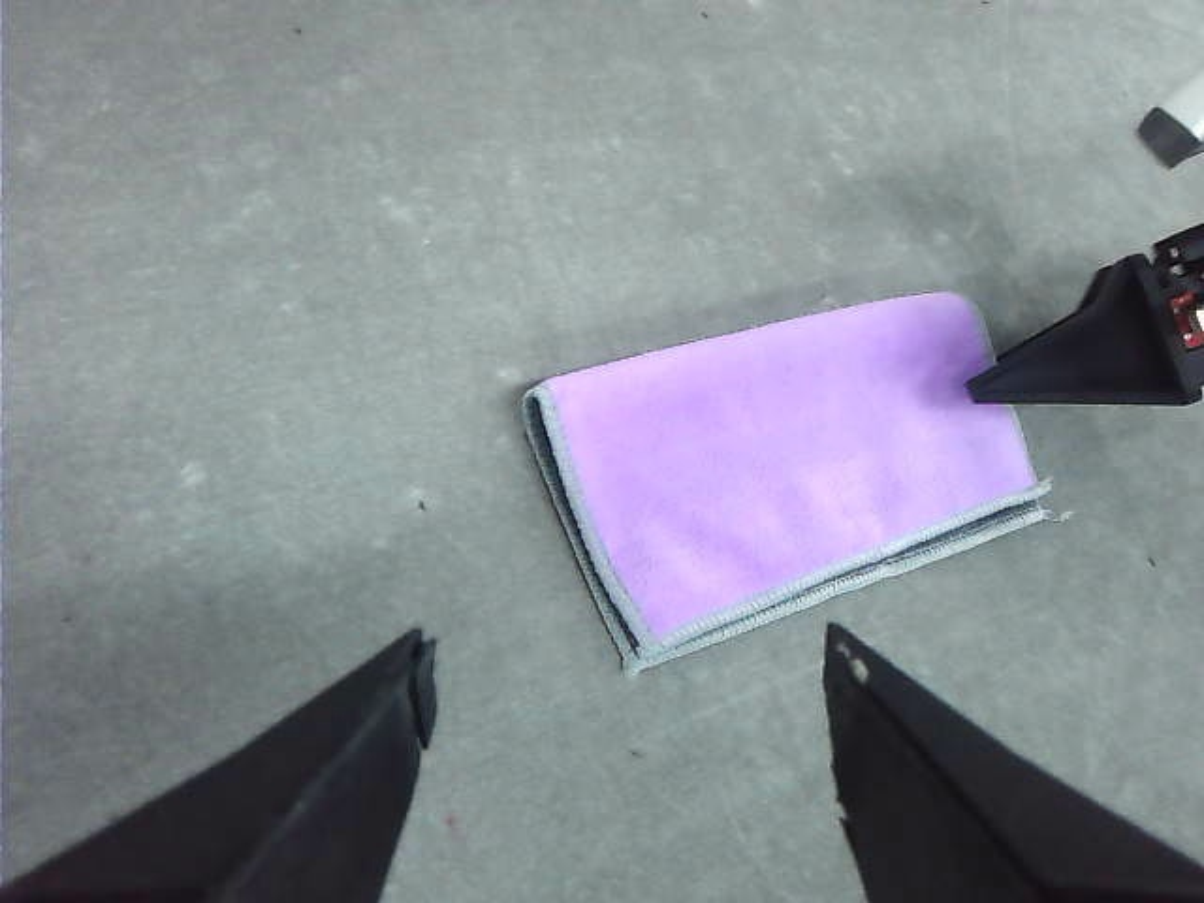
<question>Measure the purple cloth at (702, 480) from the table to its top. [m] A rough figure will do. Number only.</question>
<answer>0.02</answer>
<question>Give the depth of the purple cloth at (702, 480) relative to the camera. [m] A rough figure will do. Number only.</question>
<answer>0.36</answer>
